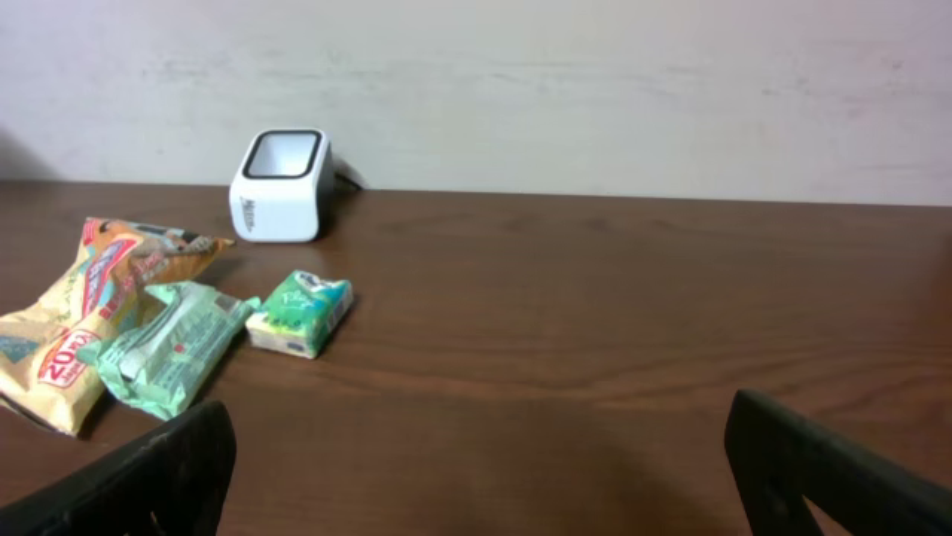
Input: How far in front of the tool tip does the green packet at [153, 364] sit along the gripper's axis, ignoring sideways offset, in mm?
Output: 174 mm
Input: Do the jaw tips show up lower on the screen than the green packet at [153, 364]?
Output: yes
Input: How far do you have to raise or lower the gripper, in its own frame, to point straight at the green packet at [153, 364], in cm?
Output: 10.9 cm down
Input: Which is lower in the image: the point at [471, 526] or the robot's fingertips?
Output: the point at [471, 526]
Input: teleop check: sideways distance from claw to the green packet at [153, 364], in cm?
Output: 20.0 cm to the left
